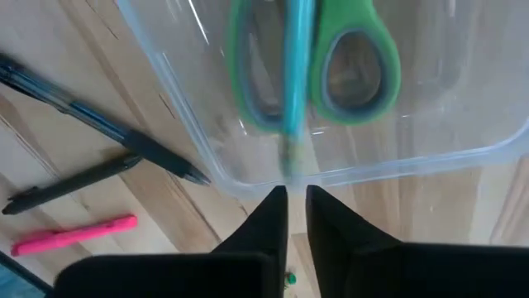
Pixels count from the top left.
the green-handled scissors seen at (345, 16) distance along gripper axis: 0.007 meters.
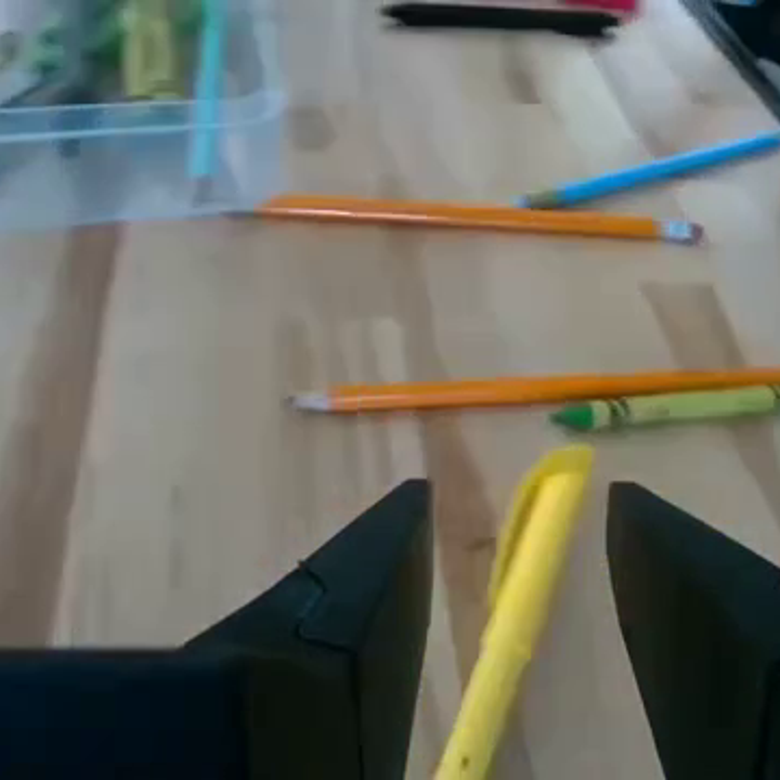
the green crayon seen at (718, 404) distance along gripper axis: 0.115 meters.
